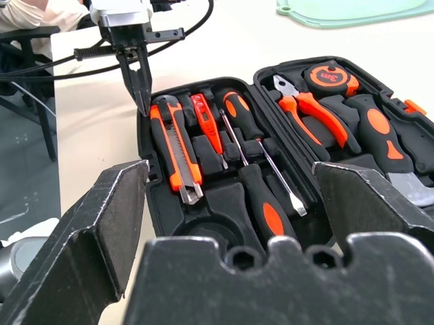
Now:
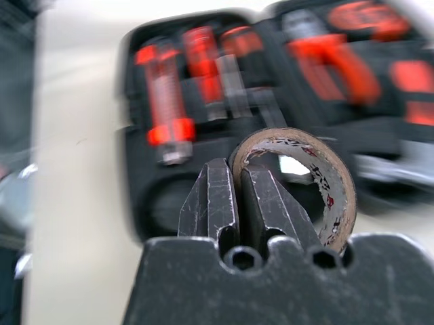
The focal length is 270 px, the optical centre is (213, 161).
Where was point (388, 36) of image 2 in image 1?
[355, 90]
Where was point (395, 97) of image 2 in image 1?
[371, 139]
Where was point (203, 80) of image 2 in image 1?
[209, 136]
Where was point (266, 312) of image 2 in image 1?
on the gripper
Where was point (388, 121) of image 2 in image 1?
[369, 158]
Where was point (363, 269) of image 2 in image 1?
on the gripper
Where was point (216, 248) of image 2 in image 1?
on the gripper
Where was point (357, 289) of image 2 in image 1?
on the gripper
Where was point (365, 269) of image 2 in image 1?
on the gripper
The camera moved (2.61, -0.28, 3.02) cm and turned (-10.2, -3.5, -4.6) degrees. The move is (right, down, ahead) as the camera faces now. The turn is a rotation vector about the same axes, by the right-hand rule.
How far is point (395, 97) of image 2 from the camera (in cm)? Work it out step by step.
In image 1: (371, 139)
Lens distortion: small
With the camera's turn undone = (371, 139) rotated by (10.2, 3.5, 4.6) degrees = (402, 102)
Disparity in x = 402 − 395 = 7 px, too small to triangulate
Estimated depth ≈ 21.5 cm
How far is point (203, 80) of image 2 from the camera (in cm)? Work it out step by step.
In image 1: (209, 136)
Lens distortion: small
With the camera's turn undone = (209, 136) rotated by (10.2, 3.5, 4.6) degrees = (230, 87)
Disparity in x = 230 − 203 = 27 px
Pixels from centre = 230 − 213 = 17 px
Depth = (focal length × move right − pixels from centre × move ahead) / disparity = (270 × 2.61 − 17 × 3.02) / 27 = (704.7 − 51.34) / 27 = 653.36 / 27 = 24.2 cm
